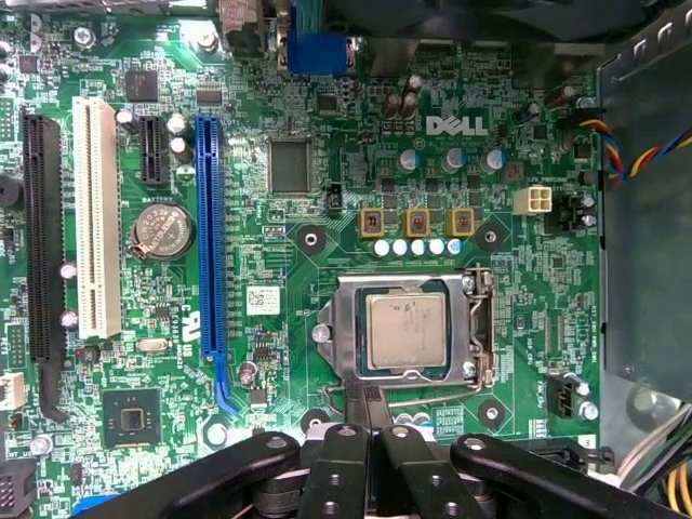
Distance (the coin battery at 163,229, the spot at 67,50):
7.9 centimetres.
sensor-to-coin battery at 163,229 distance:
16.1 centimetres.
Euclidean distance the cpu at 408,332 to the metal-framed socket at 344,325:
2.6 centimetres.
distance from the green motherboard at 325,142 to the spot at 76,147:
9.1 centimetres.
distance from camera to the green motherboard at 325,142:
17.3 centimetres.
the cpu at 408,332 distance from viewpoint:
17.2 centimetres.
camera distance the metal-framed socket at 344,325 minus the spot at 373,471:
5.4 centimetres.
